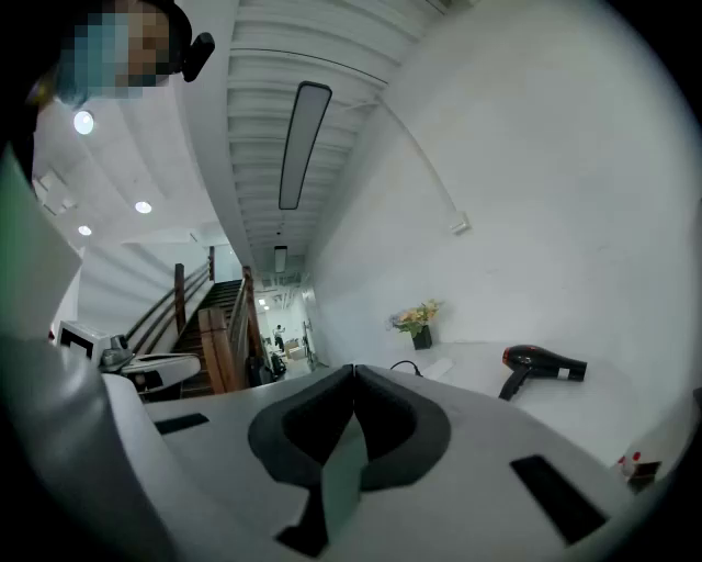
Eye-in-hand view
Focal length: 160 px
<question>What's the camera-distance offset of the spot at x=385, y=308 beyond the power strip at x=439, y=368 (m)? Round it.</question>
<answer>around 0.8 meters</answer>
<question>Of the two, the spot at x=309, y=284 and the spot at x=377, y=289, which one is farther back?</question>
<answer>the spot at x=309, y=284</answer>
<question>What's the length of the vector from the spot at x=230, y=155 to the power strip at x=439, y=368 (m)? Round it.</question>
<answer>around 2.2 meters</answer>
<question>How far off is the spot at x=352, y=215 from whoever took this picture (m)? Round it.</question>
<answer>around 1.7 meters</answer>
